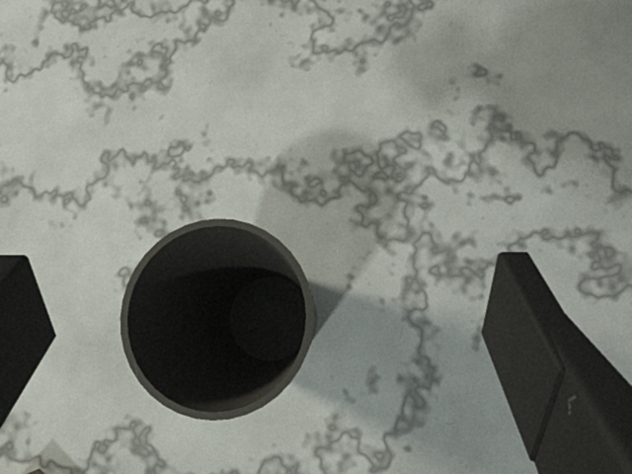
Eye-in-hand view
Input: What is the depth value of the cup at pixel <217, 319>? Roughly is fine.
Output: Around 29 cm.
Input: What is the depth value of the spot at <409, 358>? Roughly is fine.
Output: Around 30 cm.
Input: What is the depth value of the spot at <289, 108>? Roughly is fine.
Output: Around 33 cm.
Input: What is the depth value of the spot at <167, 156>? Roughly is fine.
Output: Around 33 cm.
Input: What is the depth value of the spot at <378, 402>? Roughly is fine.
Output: Around 30 cm.
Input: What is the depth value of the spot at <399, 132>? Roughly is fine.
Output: Around 32 cm.
